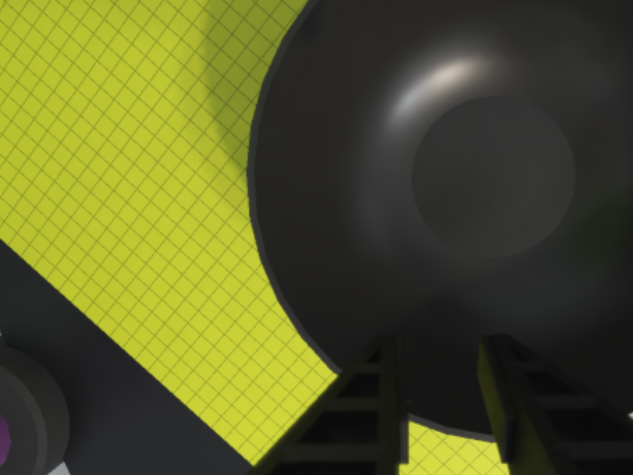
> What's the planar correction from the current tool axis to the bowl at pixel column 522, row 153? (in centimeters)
5.5 centimetres right and 0.8 centimetres up
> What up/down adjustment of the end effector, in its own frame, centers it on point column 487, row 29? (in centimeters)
6.4 centimetres up
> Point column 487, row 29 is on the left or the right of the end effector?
Right
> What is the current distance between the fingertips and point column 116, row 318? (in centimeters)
About 24.8 centimetres
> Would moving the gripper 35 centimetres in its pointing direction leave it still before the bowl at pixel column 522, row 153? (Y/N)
N
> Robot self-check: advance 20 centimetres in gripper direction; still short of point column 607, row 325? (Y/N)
N
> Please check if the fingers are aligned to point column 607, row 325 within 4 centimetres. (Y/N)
N
